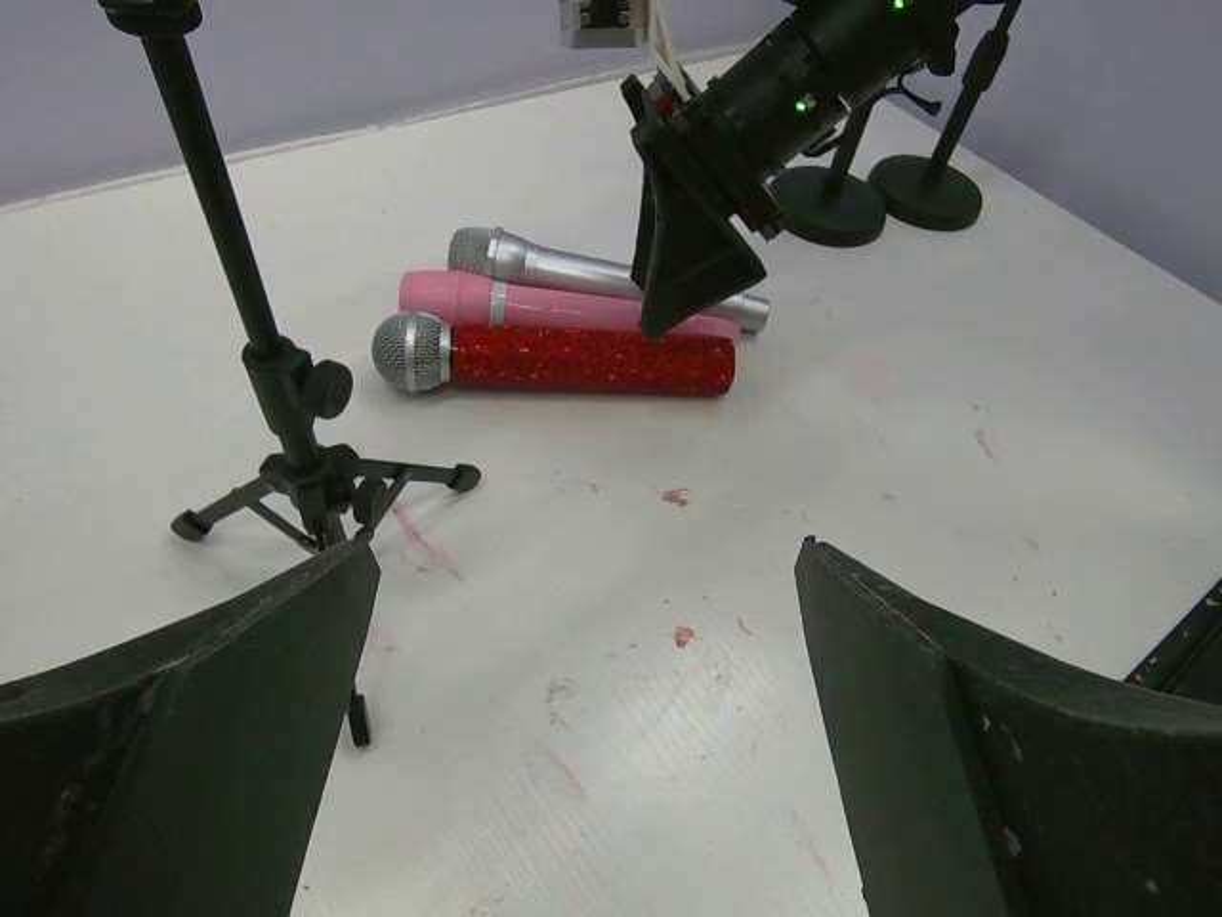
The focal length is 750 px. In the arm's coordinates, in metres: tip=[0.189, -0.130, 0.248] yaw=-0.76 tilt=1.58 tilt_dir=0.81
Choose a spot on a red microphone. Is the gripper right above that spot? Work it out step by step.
Red microphone: at (422, 354)
Where the gripper would land: (547, 854)
Error right in the image ≈ -0.093 m
Error up in the image ≈ 0.265 m
Image right, in the arm's axes = (cos(yaw), sin(yaw)) = (cos(-0.76), sin(-0.76)) = (0.725, -0.689)
Image up, in the arm's axes = (-sin(yaw), cos(yaw)) = (0.689, 0.725)
Move = error right * image right + error up * image up = -0.093 * (0.725, -0.689) + 0.265 * (0.689, 0.725) = (0.115, 0.256) m
Goal = tip + move = (0.189, -0.130) + (0.115, 0.256) = (0.304, 0.126) m
Distance to move = sqrt(0.115^2 + 0.256^2) = 0.281 m
Lined up (within 0.02 m)? 0.281 >= 0.02, so no
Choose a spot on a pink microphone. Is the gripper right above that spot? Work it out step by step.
Pink microphone: at (468, 300)
Where the gripper would land: (547, 854)
Error right in the image ≈ -0.072 m
Error up in the image ≈ 0.323 m
Image right, in the arm's axes = (cos(yaw), sin(yaw)) = (cos(-0.76), sin(-0.76)) = (0.725, -0.689)
Image up, in the arm's axes = (-sin(yaw), cos(yaw)) = (0.689, 0.725)
Move = error right * image right + error up * image up = -0.072 * (0.725, -0.689) + 0.323 * (0.689, 0.725) = (0.170, 0.284) m
Goal = tip + move = (0.189, -0.130) + (0.170, 0.284) = (0.359, 0.154) m
Distance to move = sqrt(0.170^2 + 0.284^2) = 0.331 m
Lined up (within 0.02 m)? 0.331 >= 0.02, so no
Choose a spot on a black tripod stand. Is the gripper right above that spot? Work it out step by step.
Black tripod stand: at (298, 390)
Where the gripper would land: (547, 854)
Error right in the image ≈ -0.105 m
Error up in the image ≈ 0.119 m
Image right, in the arm's axes = (cos(yaw), sin(yaw)) = (cos(-0.76), sin(-0.76)) = (0.725, -0.689)
Image up, in the arm's axes = (-sin(yaw), cos(yaw)) = (0.689, 0.725)
Move = error right * image right + error up * image up = -0.105 * (0.725, -0.689) + 0.119 * (0.689, 0.725) = (0.006, 0.159) m
Goal = tip + move = (0.189, -0.130) + (0.006, 0.159) = (0.195, 0.029) m
Distance to move = sqrt(0.006^2 + 0.159^2) = 0.159 m
Lined up (within 0.02 m)? 0.159 >= 0.02, so no
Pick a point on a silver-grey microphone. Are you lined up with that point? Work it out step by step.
Silver-grey microphone: at (503, 256)
Where the gripper would land: (547, 854)
Error right in the image ≈ -0.054 m
Error up in the image ≈ 0.369 m
Image right, in the arm's axes = (cos(yaw), sin(yaw)) = (cos(-0.76), sin(-0.76)) = (0.725, -0.689)
Image up, in the arm's axes = (-sin(yaw), cos(yaw)) = (0.689, 0.725)
Move = error right * image right + error up * image up = -0.054 * (0.725, -0.689) + 0.369 * (0.689, 0.725) = (0.215, 0.305) m
Goal = tip + move = (0.189, -0.130) + (0.215, 0.305) = (0.404, 0.175) m
Distance to move = sqrt(0.215^2 + 0.305^2) = 0.373 m
Lined up (within 0.02 m)? 0.373 >= 0.02, so no
